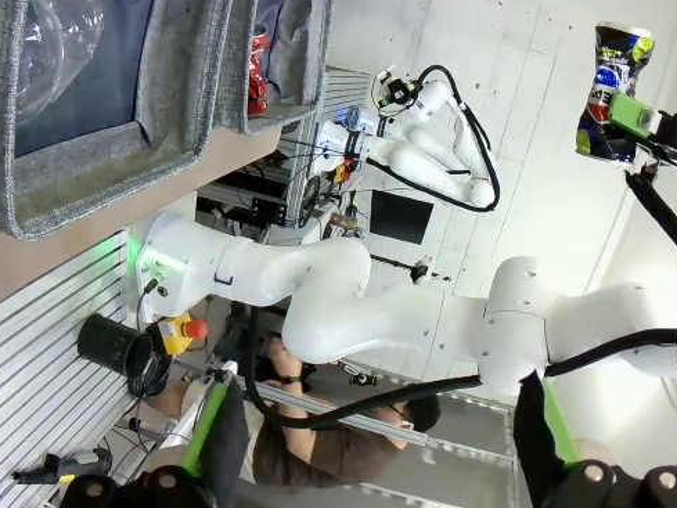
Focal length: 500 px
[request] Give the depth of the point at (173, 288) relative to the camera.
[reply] 0.86 metres
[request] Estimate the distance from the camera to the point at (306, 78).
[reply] 0.81 metres
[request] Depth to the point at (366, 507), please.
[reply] 2.88 metres
